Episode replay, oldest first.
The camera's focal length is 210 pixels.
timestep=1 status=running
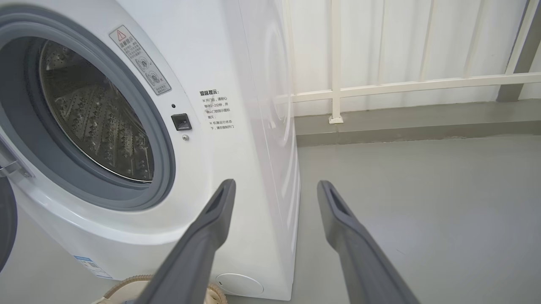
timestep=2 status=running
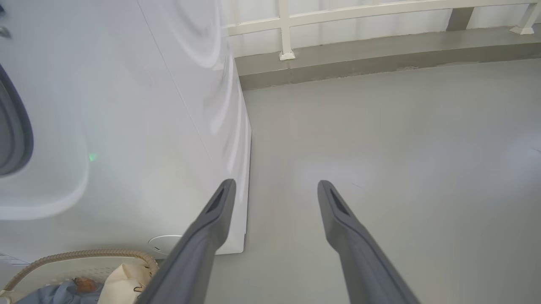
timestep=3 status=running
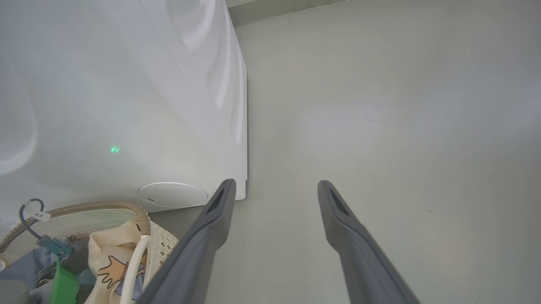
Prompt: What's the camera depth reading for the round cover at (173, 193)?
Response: around 0.334 meters

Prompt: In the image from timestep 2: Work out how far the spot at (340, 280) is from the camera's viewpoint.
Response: around 0.360 meters

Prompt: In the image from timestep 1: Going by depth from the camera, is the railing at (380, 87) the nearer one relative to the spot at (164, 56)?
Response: no

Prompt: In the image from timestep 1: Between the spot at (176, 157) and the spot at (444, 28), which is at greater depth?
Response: the spot at (444, 28)

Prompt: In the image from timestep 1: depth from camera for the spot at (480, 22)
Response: around 0.752 meters

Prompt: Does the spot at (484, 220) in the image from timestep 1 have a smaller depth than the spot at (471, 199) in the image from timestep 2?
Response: no

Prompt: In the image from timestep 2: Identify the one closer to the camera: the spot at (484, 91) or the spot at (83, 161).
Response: the spot at (83, 161)

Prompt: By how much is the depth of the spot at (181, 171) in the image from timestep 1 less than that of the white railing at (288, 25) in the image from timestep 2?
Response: 0.488 meters

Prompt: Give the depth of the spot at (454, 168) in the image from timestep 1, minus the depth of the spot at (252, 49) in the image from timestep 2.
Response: -0.184 meters

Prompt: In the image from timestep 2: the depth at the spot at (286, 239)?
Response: around 0.426 meters

